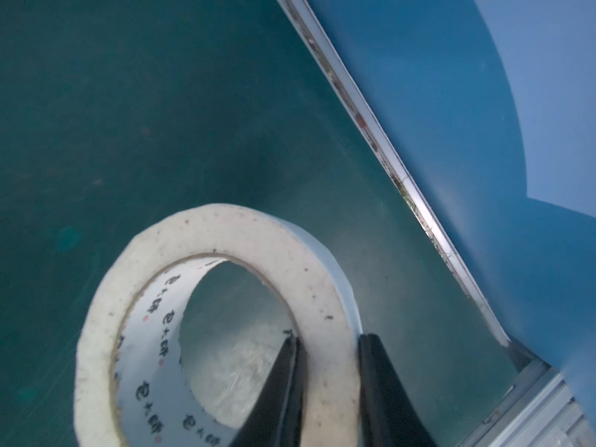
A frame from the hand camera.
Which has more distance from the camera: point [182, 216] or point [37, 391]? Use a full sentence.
Of point [37, 391] and point [182, 216], the camera is farther from point [37, 391].

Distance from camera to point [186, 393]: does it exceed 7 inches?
no

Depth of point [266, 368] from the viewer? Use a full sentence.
Looking through the camera, point [266, 368] is about 9.2 inches away.

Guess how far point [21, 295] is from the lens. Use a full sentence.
Looking through the camera, point [21, 295] is about 8.1 inches away.

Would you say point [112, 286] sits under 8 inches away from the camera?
yes

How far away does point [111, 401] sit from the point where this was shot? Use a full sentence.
Point [111, 401] lies at roughly 4.0 inches from the camera.

